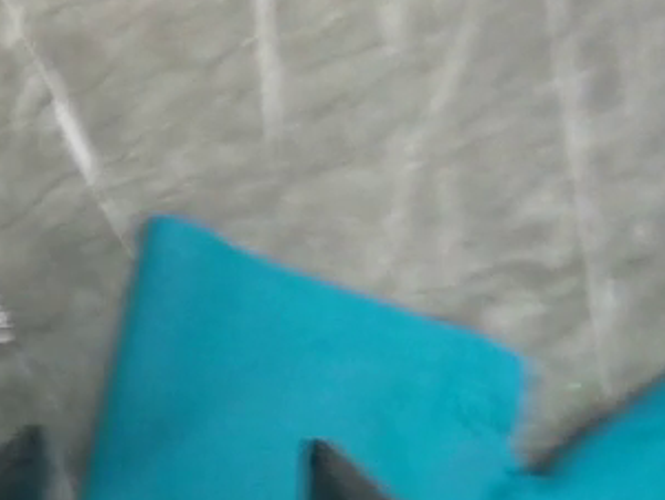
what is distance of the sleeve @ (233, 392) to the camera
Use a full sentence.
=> The depth of the sleeve @ (233, 392) is 0.249 meters.
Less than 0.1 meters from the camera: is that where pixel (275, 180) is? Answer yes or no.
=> no
